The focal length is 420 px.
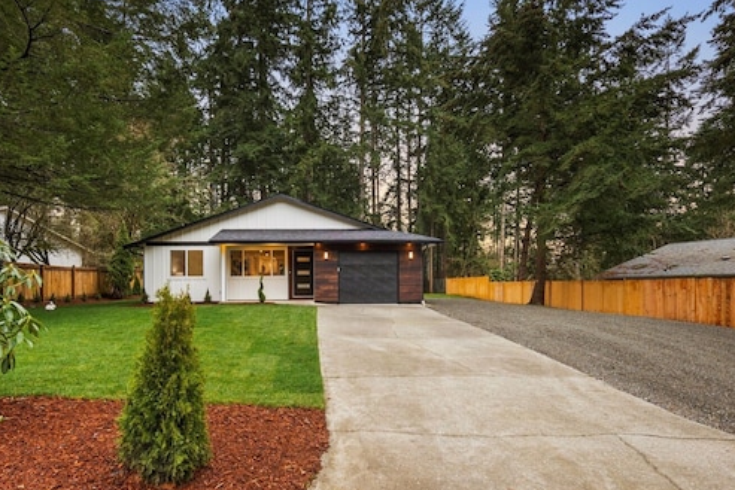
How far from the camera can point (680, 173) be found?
18.8 metres

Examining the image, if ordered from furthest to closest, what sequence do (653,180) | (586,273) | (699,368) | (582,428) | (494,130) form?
1. (586,273)
2. (494,130)
3. (653,180)
4. (699,368)
5. (582,428)

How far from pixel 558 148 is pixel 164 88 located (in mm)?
13623

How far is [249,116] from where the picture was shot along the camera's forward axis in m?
23.8

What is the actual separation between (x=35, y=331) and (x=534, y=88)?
16671 millimetres

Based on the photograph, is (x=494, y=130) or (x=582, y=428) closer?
(x=582, y=428)

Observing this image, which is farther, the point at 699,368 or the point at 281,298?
the point at 281,298

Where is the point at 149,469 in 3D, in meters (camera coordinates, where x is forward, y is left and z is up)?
(2.50, 1.30, -1.34)

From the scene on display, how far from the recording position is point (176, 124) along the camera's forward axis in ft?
35.9

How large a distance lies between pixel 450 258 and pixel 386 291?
1678 centimetres

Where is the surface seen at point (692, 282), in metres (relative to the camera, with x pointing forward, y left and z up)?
(12.49, -8.94, -0.99)

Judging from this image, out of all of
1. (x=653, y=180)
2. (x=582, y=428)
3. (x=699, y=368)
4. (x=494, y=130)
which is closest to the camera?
(x=582, y=428)

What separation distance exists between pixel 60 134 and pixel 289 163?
16.9 metres

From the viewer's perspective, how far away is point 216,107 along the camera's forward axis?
78.9ft

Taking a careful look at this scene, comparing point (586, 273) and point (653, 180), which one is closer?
point (653, 180)

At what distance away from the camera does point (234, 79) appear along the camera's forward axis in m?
23.2

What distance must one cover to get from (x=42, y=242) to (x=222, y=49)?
14242mm

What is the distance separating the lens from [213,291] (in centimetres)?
1484

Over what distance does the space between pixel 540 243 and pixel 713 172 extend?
6.69 metres

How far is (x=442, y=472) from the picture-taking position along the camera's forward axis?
310 cm

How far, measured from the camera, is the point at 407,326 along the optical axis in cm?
951

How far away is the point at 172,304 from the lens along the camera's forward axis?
270 centimetres

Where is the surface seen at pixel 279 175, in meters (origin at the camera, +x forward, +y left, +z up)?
(24.04, 5.16, 4.09)
